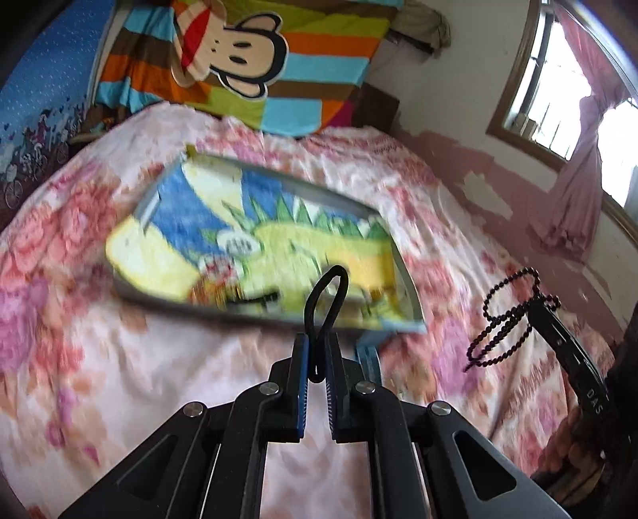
Operator: In this picture, how far from the camera is the bed near (199, 379)? (in centimetres) Just the number.
Robot: 16.3
Operator: depth from camera for point (351, 102)
(in centimetres) Just the number.
Robot: 116.1
Operator: Looking at this photo, is point (255, 330) or point (138, 157) farther from where the picture was taken?
Robot: point (138, 157)
Operator: Compare the depth of point (231, 357) and point (380, 118). Which is farther?
Robot: point (380, 118)
